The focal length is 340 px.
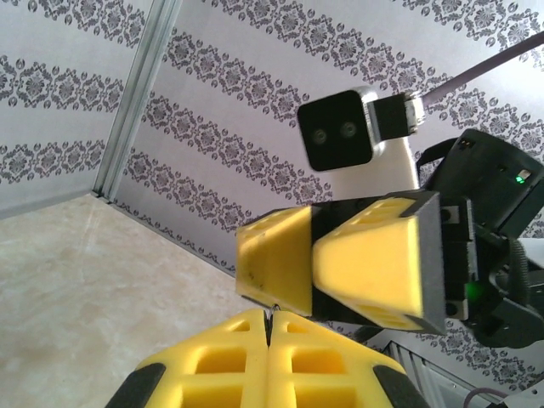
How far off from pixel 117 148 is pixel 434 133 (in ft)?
2.127

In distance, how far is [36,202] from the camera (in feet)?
1.974

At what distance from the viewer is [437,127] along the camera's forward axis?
1.980 ft

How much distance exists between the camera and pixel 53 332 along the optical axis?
387 millimetres

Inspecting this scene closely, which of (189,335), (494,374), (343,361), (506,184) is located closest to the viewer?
(343,361)

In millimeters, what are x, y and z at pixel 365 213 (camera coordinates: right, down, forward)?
(41, 3, 139)

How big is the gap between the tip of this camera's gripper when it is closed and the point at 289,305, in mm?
64

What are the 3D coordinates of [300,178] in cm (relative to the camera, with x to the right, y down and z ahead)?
(6.9, -5.7, 68.3)

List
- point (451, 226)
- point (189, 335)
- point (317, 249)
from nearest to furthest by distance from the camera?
point (317, 249)
point (451, 226)
point (189, 335)

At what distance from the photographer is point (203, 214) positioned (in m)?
0.750

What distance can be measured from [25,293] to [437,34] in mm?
737

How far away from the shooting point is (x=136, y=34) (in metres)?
0.641

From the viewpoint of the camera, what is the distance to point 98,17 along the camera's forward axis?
54.2 centimetres

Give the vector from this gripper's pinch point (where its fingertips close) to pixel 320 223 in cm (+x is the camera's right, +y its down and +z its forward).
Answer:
(2.9, -2.5, 9.1)

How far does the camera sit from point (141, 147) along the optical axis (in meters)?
0.745

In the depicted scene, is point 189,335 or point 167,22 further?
point 167,22

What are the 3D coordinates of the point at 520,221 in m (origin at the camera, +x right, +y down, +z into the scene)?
(0.175, 0.010, 0.227)

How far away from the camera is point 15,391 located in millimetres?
318

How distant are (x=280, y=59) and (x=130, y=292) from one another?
49.1 centimetres

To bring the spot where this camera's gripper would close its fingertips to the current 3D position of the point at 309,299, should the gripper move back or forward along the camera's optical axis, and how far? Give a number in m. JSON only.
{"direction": "forward", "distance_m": 0.077}

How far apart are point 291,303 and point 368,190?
8.4 cm

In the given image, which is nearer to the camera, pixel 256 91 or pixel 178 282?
pixel 178 282

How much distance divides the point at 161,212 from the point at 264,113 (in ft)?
1.073

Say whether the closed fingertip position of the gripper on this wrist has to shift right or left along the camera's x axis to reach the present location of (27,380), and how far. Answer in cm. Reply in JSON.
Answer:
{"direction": "left", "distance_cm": 23.9}

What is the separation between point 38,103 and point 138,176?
269mm

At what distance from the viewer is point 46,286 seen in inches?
17.30

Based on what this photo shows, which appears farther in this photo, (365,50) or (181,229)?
(181,229)
